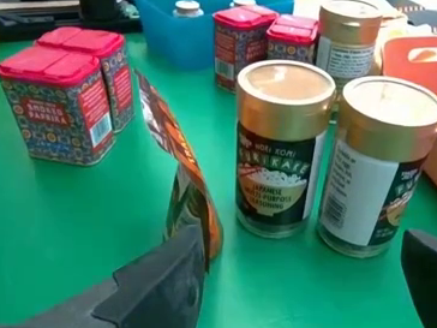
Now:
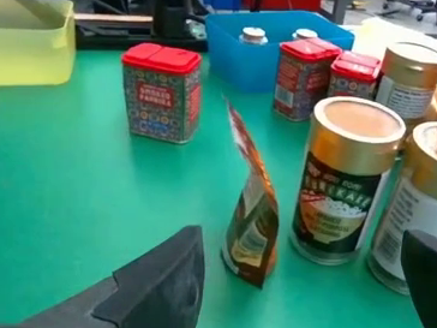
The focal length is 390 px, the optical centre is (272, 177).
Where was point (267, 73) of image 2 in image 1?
[204, 47]
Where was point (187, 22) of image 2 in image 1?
[118, 1]
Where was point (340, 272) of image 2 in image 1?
[291, 244]
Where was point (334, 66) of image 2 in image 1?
[270, 32]
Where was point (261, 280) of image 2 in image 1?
[206, 263]
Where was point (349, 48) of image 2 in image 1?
[290, 13]
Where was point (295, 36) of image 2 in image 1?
[232, 5]
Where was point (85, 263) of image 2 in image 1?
[16, 270]
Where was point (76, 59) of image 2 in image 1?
out of view
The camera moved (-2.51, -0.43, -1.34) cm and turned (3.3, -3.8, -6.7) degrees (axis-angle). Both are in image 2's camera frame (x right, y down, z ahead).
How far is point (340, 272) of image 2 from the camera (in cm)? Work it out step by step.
In image 1: (291, 244)
Lens distortion: small
Without the rotation = (291, 244) rotated by (-3.3, 3.8, 6.7) degrees = (308, 271)
Disparity in x = 308 - 340 = -32 px
Pixels from centre = 308 - 272 = 36 px
Depth = (focal length × move right - pixels from centre × move ahead) / disparity = (390 × (-2.51) - 36 × (-1.34)) / (-32) = (-978.9 - (-48.24)) / (-32) = -930.66 / (-32) = 29.1 cm
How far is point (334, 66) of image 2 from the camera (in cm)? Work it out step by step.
In image 1: (270, 32)
Lens distortion: small
Without the rotation = (270, 32) rotated by (-3.3, 3.8, 6.7) degrees = (311, 59)
Disparity in x = 311 - 334 = -23 px
Pixels from centre = 311 - 272 = 39 px
Depth = (focal length × move right - pixels from centre × move ahead) / disparity = (390 × (-2.51) - 39 × (-1.34)) / (-23) = (-978.9 - (-52.26)) / (-23) = -926.64 / (-23) = 40.3 cm
